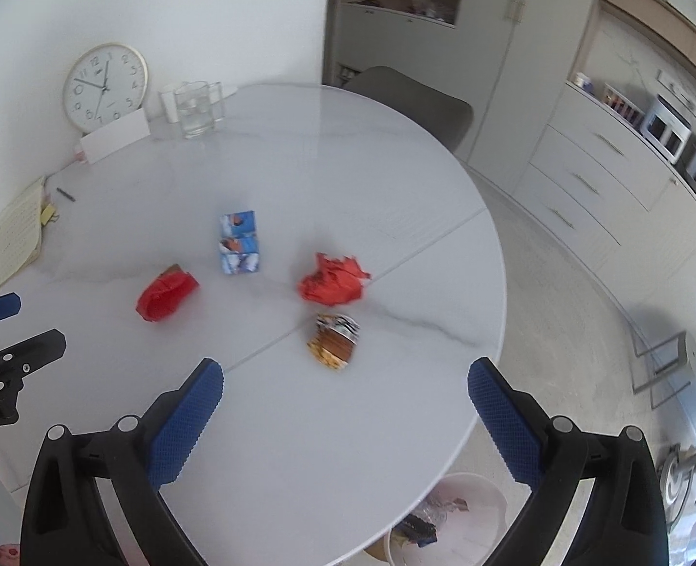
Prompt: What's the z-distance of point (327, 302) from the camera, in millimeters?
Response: 367 millimeters.

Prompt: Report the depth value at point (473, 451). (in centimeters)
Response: 92.9 centimeters.

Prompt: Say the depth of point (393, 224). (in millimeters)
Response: 462 millimeters.

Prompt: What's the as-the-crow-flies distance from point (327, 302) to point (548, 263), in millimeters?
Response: 1705 millimeters.

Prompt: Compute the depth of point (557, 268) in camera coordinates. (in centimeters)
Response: 150.7 centimeters.

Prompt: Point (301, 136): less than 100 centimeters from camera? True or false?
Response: True.

